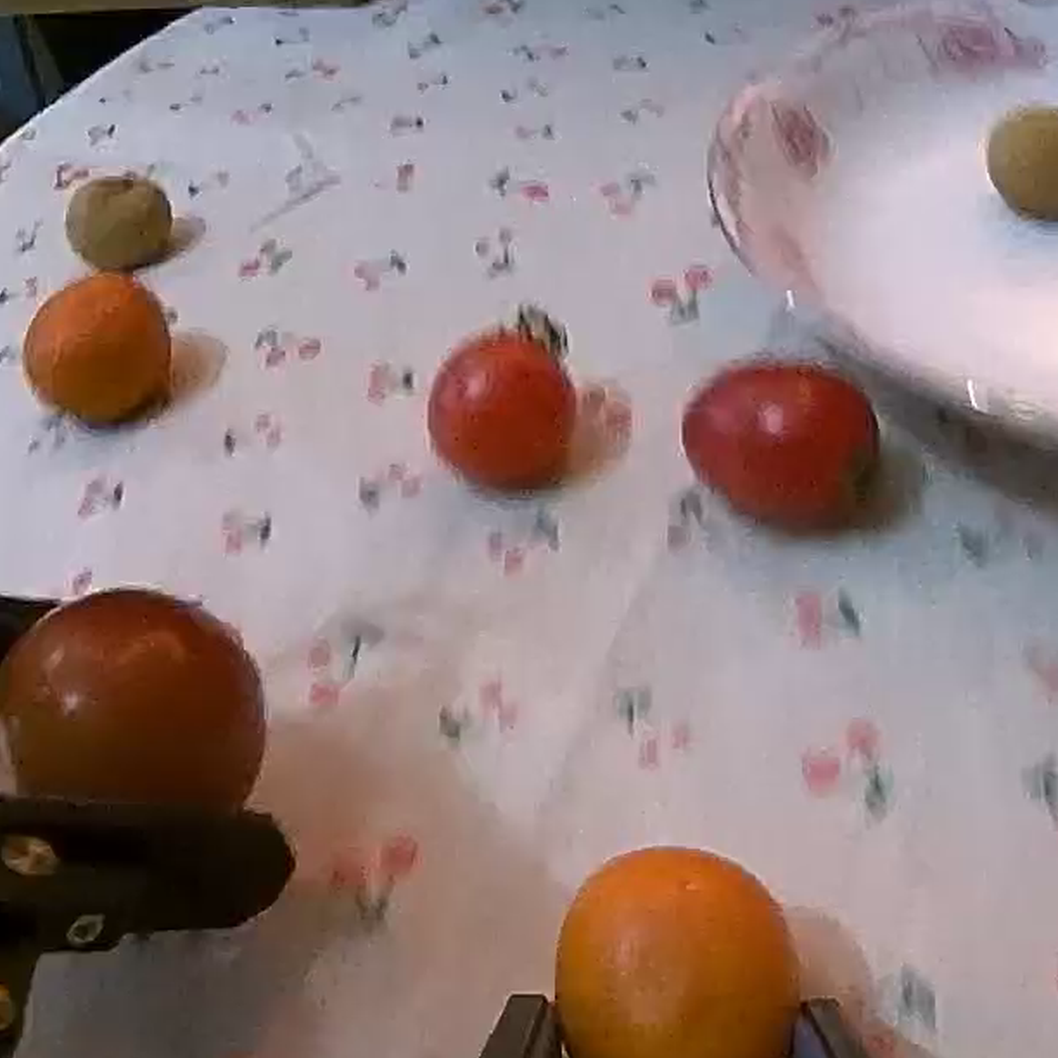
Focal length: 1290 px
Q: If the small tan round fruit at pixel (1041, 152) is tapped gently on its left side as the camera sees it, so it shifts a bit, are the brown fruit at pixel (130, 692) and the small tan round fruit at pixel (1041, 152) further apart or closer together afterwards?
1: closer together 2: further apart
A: 2
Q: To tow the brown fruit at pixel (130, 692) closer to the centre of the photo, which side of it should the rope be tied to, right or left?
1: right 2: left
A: 1
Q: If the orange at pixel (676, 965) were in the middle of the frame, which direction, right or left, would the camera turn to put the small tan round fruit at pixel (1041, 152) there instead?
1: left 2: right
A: 2
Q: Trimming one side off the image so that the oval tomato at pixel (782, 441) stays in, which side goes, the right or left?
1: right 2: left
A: 2
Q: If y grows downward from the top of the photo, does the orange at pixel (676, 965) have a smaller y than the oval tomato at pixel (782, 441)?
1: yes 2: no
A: 2
